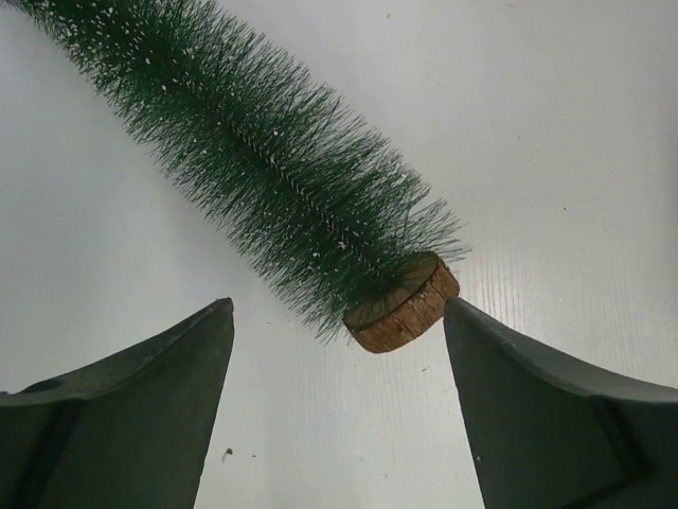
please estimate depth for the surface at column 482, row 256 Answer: 348mm
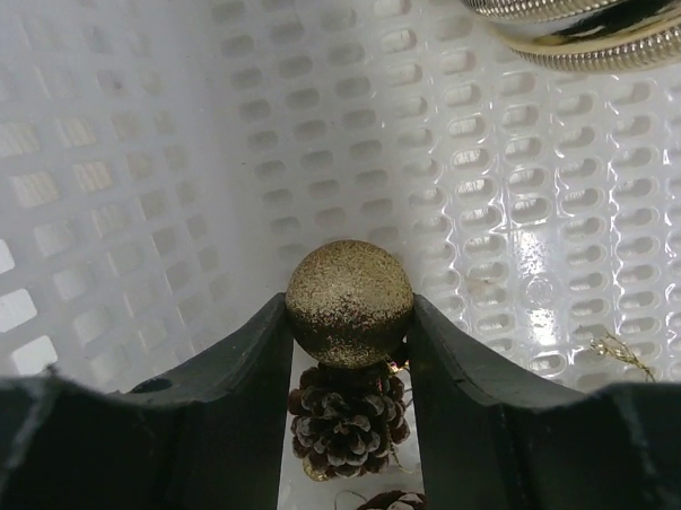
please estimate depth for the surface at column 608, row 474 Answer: 30mm
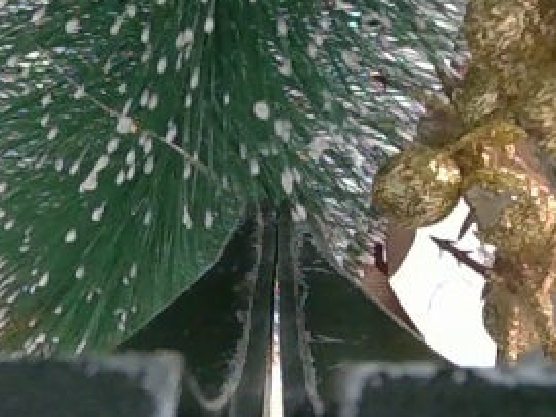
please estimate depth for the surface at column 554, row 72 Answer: 163mm
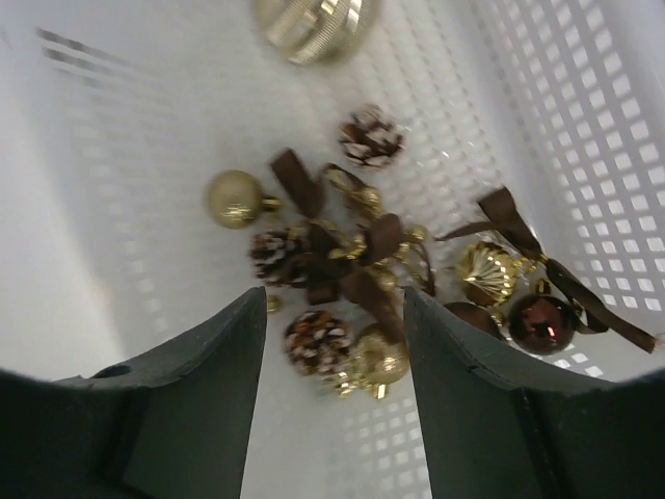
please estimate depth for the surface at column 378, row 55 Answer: 270mm
